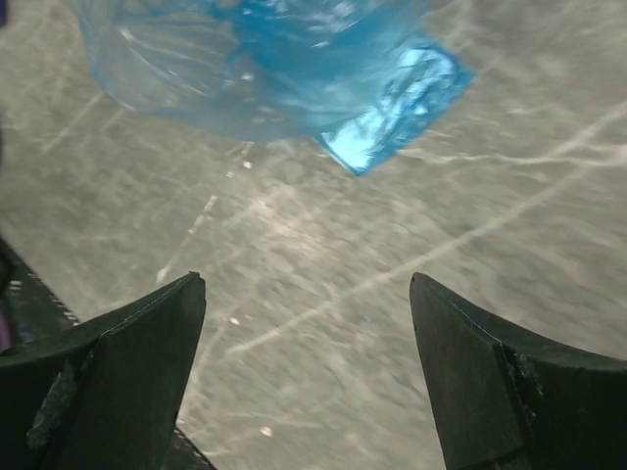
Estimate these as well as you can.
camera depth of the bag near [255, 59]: 13.0 inches
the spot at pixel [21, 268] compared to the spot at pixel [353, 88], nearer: the spot at pixel [353, 88]
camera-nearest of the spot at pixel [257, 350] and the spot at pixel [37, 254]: the spot at pixel [257, 350]
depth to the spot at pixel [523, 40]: 10.6 inches
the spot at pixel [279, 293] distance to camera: 13.4 inches
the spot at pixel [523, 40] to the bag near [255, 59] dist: 8.2 inches
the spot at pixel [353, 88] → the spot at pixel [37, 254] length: 15.3 inches
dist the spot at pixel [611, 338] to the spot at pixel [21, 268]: 22.5 inches
